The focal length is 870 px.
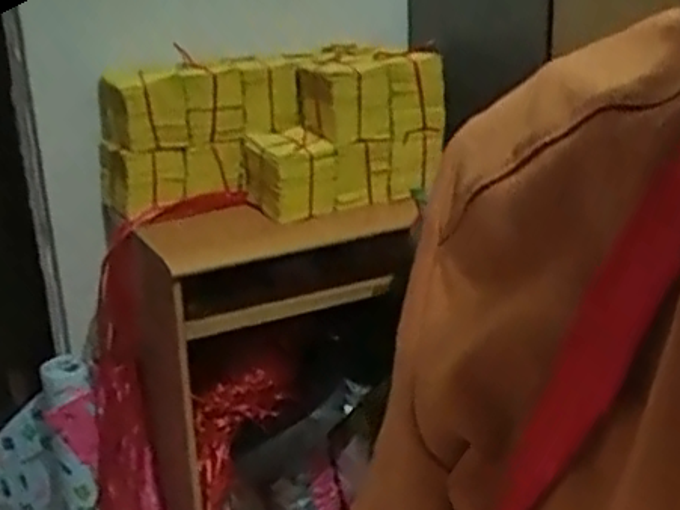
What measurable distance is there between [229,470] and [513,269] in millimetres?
1738

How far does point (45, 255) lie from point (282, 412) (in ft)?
2.120

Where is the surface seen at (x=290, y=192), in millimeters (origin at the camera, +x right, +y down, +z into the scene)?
(-101, -127, 1775)

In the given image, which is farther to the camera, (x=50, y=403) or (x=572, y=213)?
(x=50, y=403)

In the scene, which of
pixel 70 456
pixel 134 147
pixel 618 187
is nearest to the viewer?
pixel 618 187

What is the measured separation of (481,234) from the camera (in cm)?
24.0

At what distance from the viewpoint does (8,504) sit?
7.131 ft

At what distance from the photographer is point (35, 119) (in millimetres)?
1978

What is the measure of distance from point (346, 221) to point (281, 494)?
69.1 centimetres

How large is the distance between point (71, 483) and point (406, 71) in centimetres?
121.4

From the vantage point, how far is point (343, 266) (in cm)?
181.6

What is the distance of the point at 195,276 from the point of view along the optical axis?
157.0 cm

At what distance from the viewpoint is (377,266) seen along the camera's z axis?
1.911 meters

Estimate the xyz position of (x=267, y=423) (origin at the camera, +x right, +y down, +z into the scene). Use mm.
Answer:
(-162, 376, 1954)

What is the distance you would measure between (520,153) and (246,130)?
5.410 ft

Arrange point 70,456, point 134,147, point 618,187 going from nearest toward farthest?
1. point 618,187
2. point 134,147
3. point 70,456

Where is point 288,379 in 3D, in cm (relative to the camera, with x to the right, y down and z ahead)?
(-10.7, 25.9, 181.8)

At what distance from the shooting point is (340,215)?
5.854ft

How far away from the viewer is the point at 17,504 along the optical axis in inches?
85.69

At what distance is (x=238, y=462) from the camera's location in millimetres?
1890

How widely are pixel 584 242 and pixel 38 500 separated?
2.220 metres

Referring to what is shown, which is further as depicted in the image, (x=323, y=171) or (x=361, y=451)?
(x=361, y=451)
